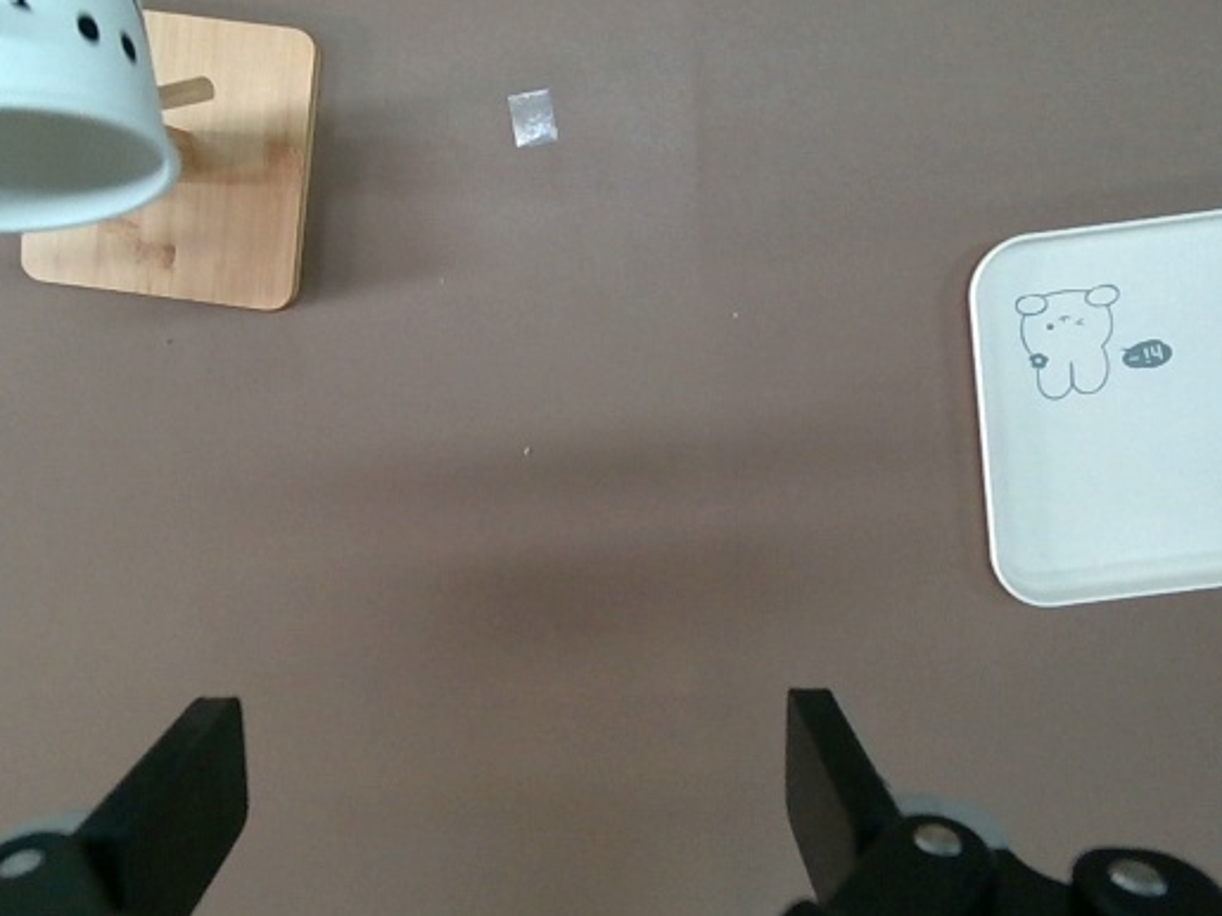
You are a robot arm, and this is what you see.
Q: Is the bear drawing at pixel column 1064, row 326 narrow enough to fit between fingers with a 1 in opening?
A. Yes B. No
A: B. No
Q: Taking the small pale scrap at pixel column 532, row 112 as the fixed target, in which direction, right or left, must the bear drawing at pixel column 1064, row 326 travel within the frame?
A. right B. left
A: B. left
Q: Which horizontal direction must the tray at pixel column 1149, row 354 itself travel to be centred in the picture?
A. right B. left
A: B. left
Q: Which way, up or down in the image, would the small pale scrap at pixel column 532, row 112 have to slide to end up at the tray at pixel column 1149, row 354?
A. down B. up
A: A. down
